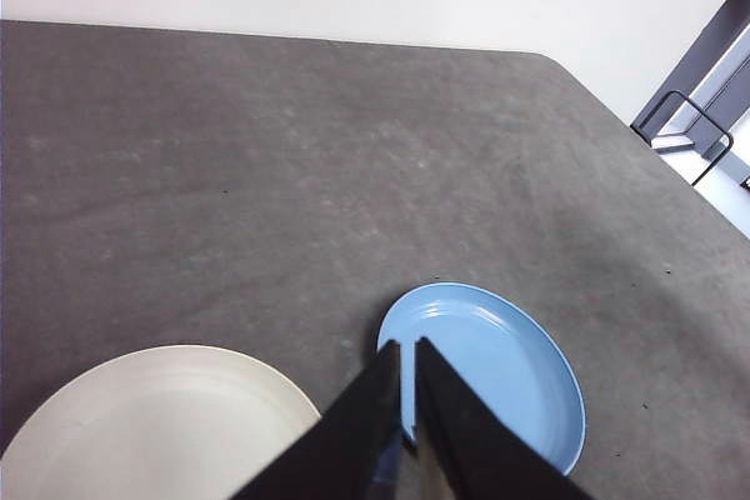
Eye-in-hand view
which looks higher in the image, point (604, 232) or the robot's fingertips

point (604, 232)

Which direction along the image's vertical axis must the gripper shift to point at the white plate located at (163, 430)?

down

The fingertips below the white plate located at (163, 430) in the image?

no

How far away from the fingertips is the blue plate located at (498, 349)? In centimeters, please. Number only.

44.7

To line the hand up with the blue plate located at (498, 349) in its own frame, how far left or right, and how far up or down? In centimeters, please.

right by 8.5, down by 24.1

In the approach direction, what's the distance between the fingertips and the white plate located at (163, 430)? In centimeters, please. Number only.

20.7

